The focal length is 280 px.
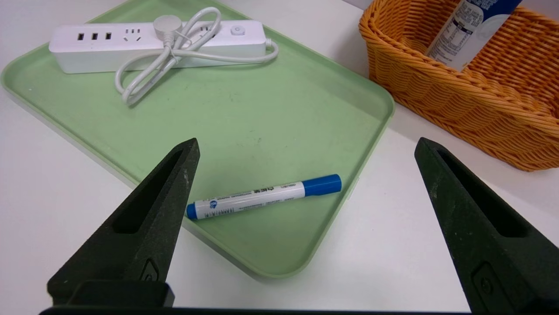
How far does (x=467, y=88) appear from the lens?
0.26 meters

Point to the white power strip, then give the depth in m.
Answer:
[131,41], 0.319 m

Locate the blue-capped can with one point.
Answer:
(469, 30)

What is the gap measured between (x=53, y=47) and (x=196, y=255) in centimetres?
27.4

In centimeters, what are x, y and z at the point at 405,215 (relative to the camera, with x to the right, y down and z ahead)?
(12.3, 5.6, 28.2)

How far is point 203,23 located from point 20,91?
0.21 meters

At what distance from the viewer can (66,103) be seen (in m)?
0.30

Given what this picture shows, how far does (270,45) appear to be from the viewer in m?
0.37

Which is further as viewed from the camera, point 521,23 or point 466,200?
point 521,23

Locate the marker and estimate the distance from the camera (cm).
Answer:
[262, 197], 25.8 cm

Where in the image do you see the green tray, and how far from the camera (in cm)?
(262, 109), 33.0 cm

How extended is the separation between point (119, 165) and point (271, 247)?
169 mm

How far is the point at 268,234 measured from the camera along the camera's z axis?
0.26 m

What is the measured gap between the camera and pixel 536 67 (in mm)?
365

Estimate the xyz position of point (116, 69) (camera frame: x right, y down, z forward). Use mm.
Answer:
(-194, -106, 331)

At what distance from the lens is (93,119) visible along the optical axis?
298 millimetres

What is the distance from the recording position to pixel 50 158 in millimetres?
273

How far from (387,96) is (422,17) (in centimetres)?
15.2

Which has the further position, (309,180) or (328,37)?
(328,37)

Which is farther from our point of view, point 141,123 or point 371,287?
point 141,123

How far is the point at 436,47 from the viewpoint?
0.33 meters
